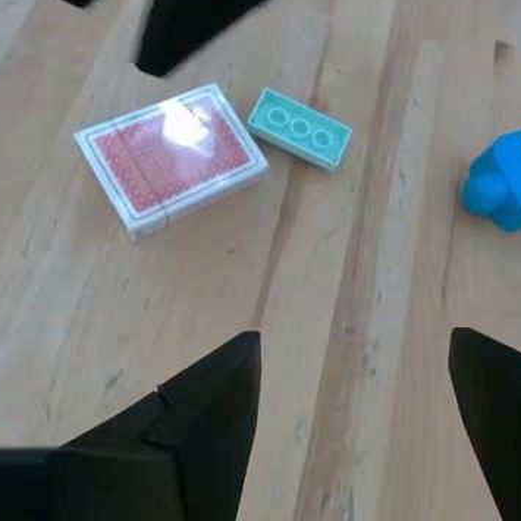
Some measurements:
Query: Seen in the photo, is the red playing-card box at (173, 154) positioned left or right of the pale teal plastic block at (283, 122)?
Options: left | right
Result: left
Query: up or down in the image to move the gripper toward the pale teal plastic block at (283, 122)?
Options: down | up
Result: up
